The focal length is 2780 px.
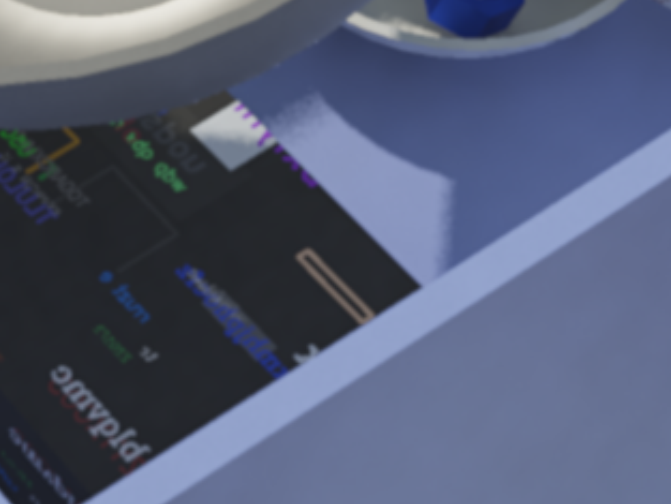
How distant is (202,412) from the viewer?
18.65 inches

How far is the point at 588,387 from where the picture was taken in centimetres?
43.1

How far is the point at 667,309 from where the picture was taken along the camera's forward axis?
0.431 m

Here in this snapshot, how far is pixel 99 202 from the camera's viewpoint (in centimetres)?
49.8

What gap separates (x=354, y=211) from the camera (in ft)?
1.952

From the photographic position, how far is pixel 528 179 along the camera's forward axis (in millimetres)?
605
